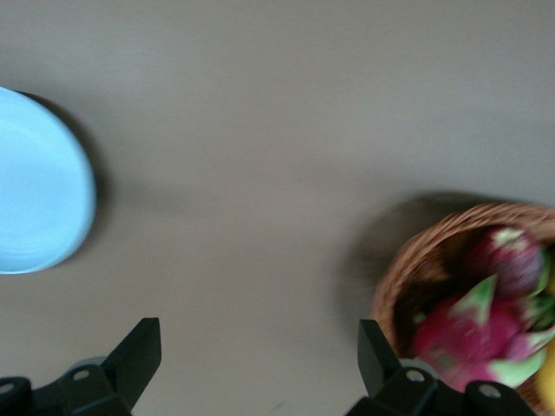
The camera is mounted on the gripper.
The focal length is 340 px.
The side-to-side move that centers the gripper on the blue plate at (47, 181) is 23.7 cm left.
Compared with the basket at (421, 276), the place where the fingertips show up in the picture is lower.
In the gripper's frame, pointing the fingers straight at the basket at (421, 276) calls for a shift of 17.1 cm right and 3.1 cm down.
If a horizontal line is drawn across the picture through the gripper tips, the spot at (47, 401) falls below it.
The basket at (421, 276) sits 27.8 cm from the gripper's fingertips.
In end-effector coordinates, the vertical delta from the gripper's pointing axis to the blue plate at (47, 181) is 7.7 cm up.
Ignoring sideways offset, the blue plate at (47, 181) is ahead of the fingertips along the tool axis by 19.6 cm.
